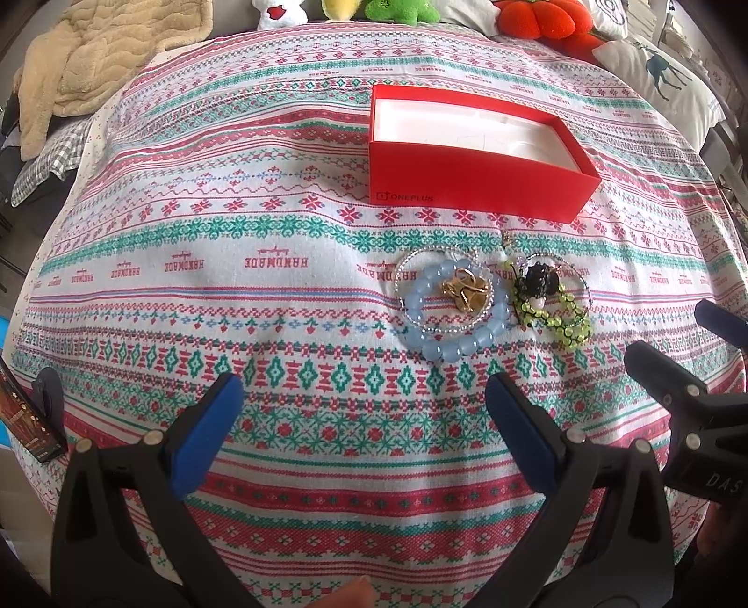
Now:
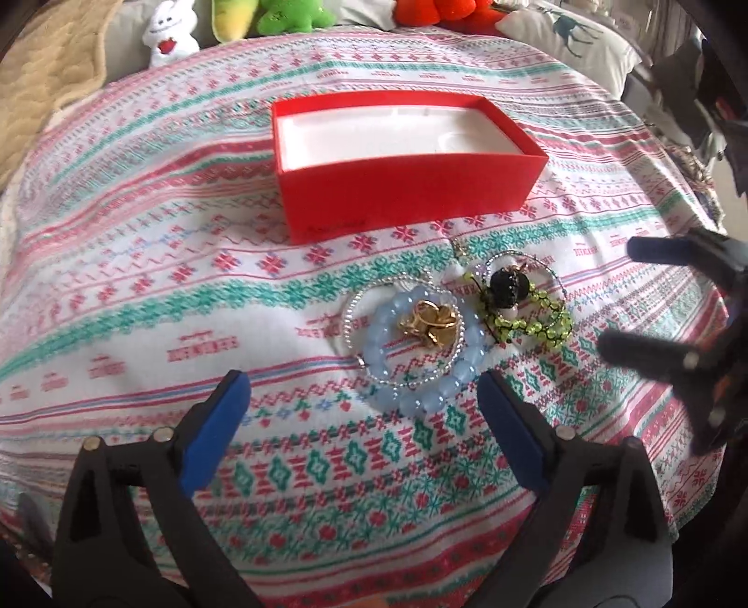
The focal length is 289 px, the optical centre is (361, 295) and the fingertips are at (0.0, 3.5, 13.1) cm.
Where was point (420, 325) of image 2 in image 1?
[457, 285]
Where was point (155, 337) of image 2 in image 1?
[239, 246]
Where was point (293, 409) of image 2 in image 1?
[336, 324]
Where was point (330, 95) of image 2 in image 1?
[425, 88]
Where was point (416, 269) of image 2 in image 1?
[466, 246]
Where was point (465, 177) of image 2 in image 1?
[525, 181]
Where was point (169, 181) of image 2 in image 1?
[272, 131]
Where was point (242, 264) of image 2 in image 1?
[325, 207]
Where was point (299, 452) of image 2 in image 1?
[330, 360]
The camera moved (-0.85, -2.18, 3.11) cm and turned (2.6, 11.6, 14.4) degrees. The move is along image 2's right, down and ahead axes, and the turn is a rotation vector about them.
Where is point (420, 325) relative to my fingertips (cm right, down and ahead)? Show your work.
Match in image 1: (457, 285)
Lens distortion: small
Without the rotation = (457, 285) rotated by (-2.6, -11.6, -14.4) degrees = (392, 283)
Disparity in y = 283 − 325 = -42 px
Pixels from centre = 283 − 295 = -12 px
Depth = (focal length × move down − pixels from centre × move ahead) ÷ disparity = (289 × (-2.18) − (-12) × 3.11) ÷ (-42) = (-630.02 − (-37.32)) ÷ (-42) = -592.7 ÷ (-42) = 14.1 cm
Right of the camera = (x − centre x) × depth ÷ focal length = (420 − 361) × 14.1 ÷ 289 = 2.9 cm
Down from the camera = (y − centre y) × depth ÷ focal length = (325 − 295) × 14.1 ÷ 289 = 1.5 cm
Offset = (right, down, depth) − fingertips = (2.9, 1.5, 14.1) − (0.0, 3.5, 13.1) = (2.9, -2.0, 1.0) cm
If I closed now, would that point be between the fingertips? no
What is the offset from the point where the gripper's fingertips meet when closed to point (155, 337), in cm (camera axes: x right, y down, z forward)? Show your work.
Match in image 1: (239, 246)
Lens distortion: too large to triangulate
Depth by eye ≈ 12.4 cm
Right of the camera ≈ -11.0 cm
Down from the camera ≈ 2.2 cm
Offset = (right, down, depth) − fingertips = (-11.0, 2.2, 12.4) − (0.0, 3.5, 13.1) = (-11.0, -1.3, -0.7) cm
If I closed now, would that point be between the fingertips? no
